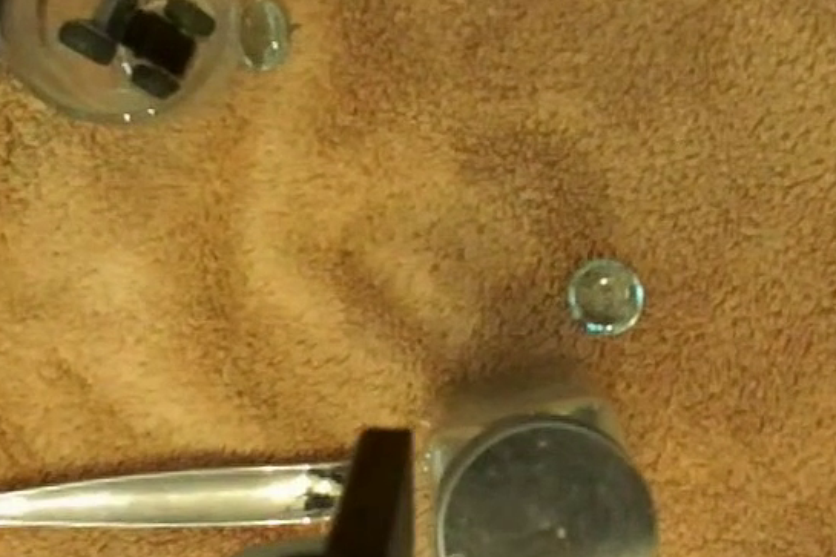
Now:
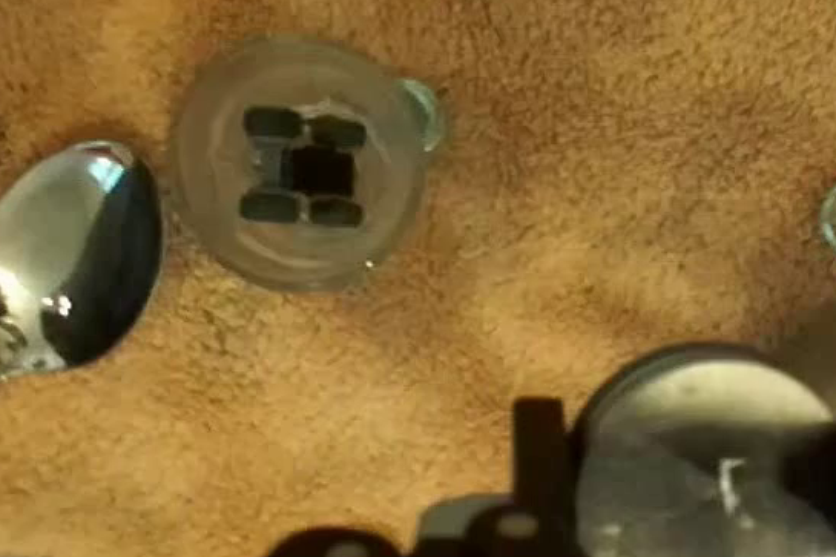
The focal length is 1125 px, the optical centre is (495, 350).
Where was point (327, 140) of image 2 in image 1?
[175, 18]
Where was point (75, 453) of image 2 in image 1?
out of view
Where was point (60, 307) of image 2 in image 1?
out of view
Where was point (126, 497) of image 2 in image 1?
out of view
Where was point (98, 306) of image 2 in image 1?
out of view
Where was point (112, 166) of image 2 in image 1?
out of view
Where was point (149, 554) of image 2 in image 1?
out of view
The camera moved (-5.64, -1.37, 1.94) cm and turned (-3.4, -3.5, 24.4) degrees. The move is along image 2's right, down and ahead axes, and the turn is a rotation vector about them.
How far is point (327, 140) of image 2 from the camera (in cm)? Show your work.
In image 1: (175, 18)
Lens distortion: small
Corrected for the turn = (175, 18) rotated by (3.4, 3.5, -24.4) degrees = (121, 101)
Disparity in x = 121 - 327 = -206 px
Pixels from centre = 121 - 495 = -374 px
Depth = (focal length * move right - pixels from centre * move ahead) / disparity = (1125 * (-5.64) - (-374) * 1.94) / (-206) = (-6345 - (-725.56)) / (-206) = -5619.44 / (-206) = 27.3 cm
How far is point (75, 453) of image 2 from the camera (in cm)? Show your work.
In image 1: out of view, so can't triangulate
Depth ~ 29.2 cm
